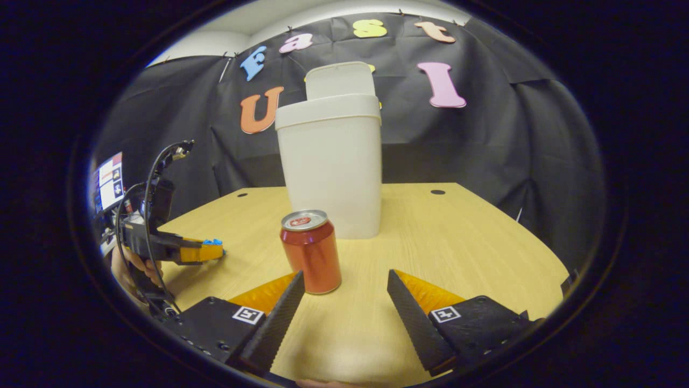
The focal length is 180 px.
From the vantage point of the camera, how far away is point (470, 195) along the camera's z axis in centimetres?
49.5

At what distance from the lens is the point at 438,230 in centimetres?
32.7

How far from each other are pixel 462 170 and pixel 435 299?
29.13 inches

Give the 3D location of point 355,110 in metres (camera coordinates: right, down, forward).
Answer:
(0.015, -0.165, 0.246)

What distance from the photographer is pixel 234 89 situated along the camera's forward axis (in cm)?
74.7

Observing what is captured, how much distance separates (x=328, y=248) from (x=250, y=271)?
171 millimetres

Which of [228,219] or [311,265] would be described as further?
[228,219]

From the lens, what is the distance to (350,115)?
9.86 inches

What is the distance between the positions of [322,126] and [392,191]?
43.8cm

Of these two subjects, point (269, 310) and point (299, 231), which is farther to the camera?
point (299, 231)

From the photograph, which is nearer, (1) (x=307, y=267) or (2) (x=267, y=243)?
(1) (x=307, y=267)

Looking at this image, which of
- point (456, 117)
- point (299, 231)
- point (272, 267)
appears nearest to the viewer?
point (299, 231)

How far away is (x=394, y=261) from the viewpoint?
0.256m

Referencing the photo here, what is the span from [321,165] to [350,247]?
179 mm

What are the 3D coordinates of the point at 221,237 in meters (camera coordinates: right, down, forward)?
(-0.328, 0.113, 0.355)

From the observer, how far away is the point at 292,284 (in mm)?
116

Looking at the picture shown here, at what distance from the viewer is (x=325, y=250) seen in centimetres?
18.7

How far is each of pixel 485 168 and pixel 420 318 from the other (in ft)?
2.652

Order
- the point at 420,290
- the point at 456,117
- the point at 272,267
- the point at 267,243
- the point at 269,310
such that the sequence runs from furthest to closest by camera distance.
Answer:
the point at 456,117 → the point at 267,243 → the point at 272,267 → the point at 420,290 → the point at 269,310

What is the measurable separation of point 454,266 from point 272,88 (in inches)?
44.88

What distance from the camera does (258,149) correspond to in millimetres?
823

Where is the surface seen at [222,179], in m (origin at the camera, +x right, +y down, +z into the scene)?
(-0.837, -0.154, 0.931)

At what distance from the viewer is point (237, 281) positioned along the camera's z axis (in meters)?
0.209
